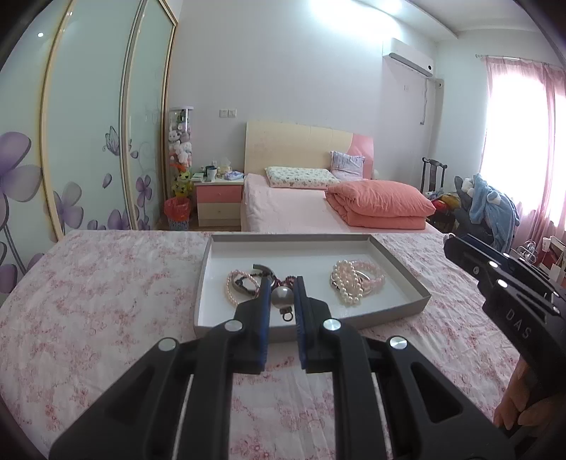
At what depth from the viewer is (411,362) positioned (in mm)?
51

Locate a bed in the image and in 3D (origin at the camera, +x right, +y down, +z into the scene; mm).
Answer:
(301, 209), at (132, -149, 1497)

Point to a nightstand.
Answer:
[219,198]

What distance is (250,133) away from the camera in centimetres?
204.8

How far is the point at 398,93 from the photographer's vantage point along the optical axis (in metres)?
2.140

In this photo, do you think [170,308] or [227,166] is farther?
[227,166]

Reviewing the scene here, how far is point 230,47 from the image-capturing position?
162.1 centimetres

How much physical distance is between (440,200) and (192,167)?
9.070 ft

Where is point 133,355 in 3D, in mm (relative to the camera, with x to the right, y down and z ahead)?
(-170, 143, 174)

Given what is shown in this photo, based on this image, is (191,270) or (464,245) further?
(191,270)

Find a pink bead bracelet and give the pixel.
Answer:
[232, 288]

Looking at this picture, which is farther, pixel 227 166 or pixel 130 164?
pixel 227 166

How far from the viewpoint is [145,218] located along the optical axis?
64.23 inches

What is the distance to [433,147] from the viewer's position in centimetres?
248.9

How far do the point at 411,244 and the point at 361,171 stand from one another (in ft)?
6.666

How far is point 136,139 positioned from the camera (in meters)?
1.315

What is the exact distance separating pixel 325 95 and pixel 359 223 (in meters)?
1.641

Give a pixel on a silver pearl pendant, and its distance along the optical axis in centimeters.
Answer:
(282, 297), 12.0 centimeters

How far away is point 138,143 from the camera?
136.6cm

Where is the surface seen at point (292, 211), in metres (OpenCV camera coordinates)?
(0.068, -0.127, 1.439)

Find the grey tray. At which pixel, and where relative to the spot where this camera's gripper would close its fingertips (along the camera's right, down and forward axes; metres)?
[417, 288], offset (0.221, 0.060, 0.165)

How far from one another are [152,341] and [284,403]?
0.165m

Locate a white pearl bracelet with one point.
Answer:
(345, 283)
